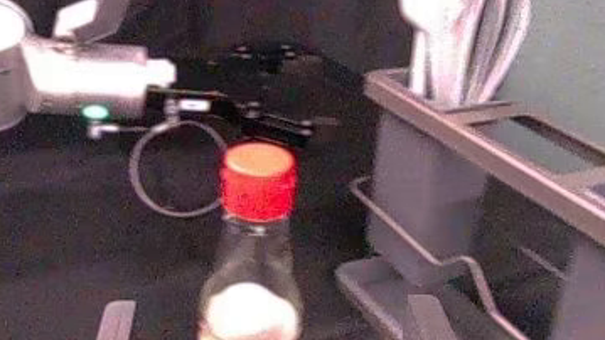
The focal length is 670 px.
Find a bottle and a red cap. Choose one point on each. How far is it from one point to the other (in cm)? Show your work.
Bottle: at (251, 305), depth ≈ 28.4 cm
Red cap: at (258, 170), depth ≈ 27.2 cm
Offset across the image ≈ 6.0 cm
Depth offset = 28.4 - 27.2 = 1.2 cm
Distance = √(offset across the image² + depth offset²) = √(6.0² + 1.2²) = 6.1 cm
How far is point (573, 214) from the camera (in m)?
0.280
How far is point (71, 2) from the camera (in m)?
0.890
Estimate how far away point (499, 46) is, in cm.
39.0
